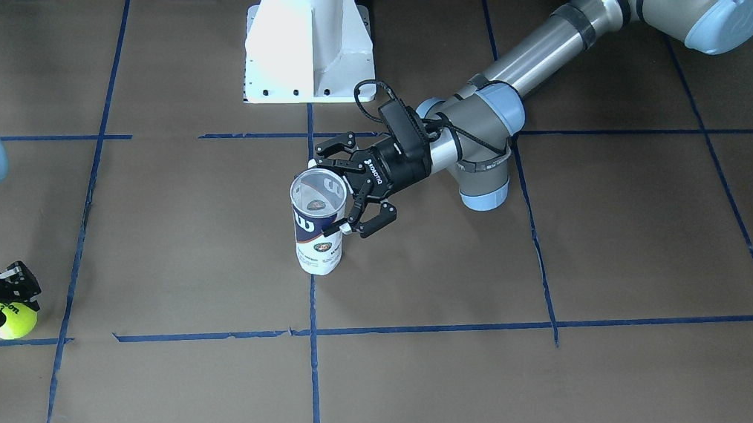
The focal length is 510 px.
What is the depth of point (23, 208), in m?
0.907
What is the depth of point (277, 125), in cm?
100.8
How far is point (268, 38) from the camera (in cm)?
102.6
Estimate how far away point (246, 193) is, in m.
0.937
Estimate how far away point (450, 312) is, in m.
0.859
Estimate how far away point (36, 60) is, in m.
1.044
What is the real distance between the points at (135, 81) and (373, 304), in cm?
66.3
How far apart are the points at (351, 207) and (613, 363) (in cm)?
51.4
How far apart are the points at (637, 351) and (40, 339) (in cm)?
96.6
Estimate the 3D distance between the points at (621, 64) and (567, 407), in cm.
77.6
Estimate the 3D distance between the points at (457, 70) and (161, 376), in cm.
83.4
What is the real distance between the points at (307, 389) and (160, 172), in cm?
48.8
